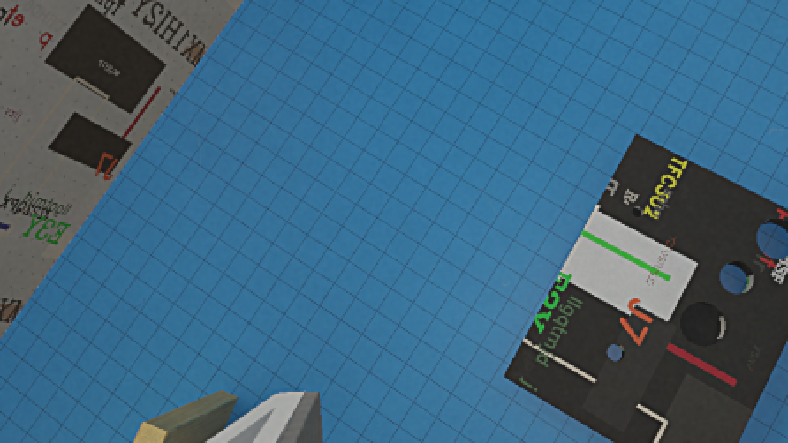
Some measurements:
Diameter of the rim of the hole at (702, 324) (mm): 19
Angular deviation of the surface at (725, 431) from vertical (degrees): 90
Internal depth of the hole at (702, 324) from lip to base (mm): 9
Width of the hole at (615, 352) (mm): 8
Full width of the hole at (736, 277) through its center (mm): 15
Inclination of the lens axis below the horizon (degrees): 74
